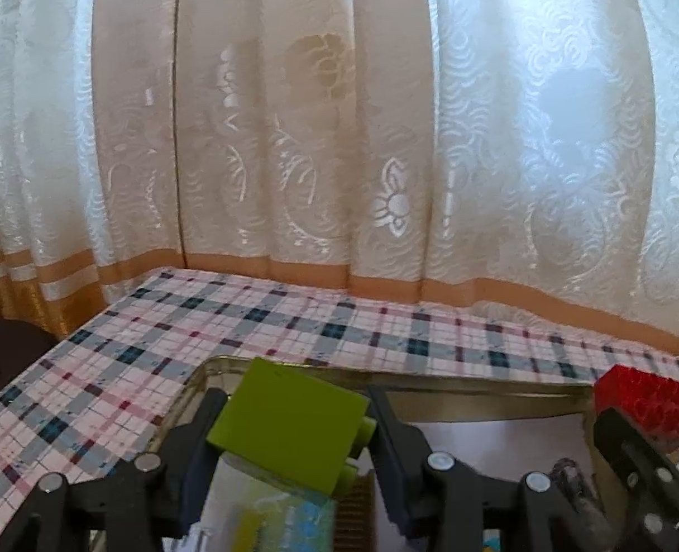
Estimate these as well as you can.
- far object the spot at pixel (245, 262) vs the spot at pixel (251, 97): the spot at pixel (245, 262)
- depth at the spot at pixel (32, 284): 19.4 in
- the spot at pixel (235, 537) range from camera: 4.0 in
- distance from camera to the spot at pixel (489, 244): 14.3 in
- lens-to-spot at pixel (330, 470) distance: 3.1 in
